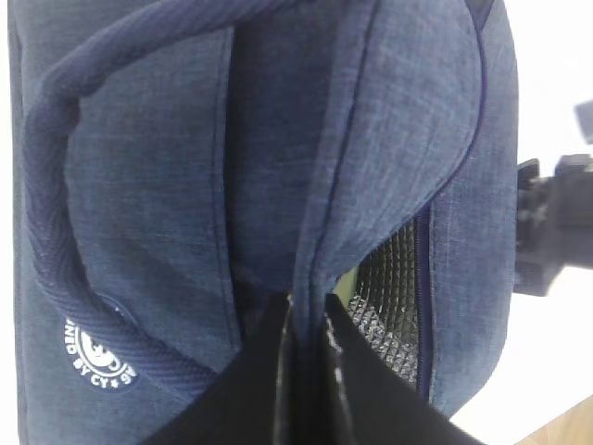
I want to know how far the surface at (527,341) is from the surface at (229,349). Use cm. 44.6 centimeters
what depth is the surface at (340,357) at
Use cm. 8.5 centimeters
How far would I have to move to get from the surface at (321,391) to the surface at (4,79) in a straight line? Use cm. 27.7 centimeters
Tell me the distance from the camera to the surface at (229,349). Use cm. 13.2 centimeters
